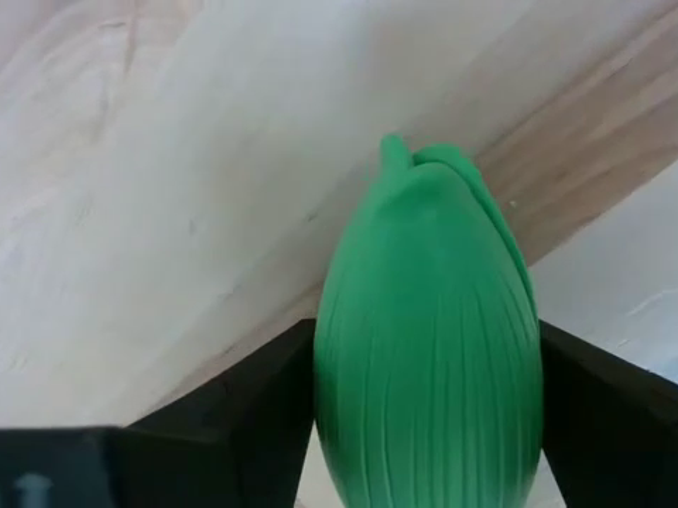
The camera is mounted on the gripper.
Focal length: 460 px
[INFO] the surface at (168,161) distance to camera: 0.106 m.
[INFO] the surface at (287,267) distance to camera: 0.112 m.
[INFO] the surface at (315,405) distance to camera: 0.091 m.
[INFO] the surface at (351,182) distance to camera: 0.102 m.
[INFO] the surface at (96,462) distance to camera: 0.037 m.
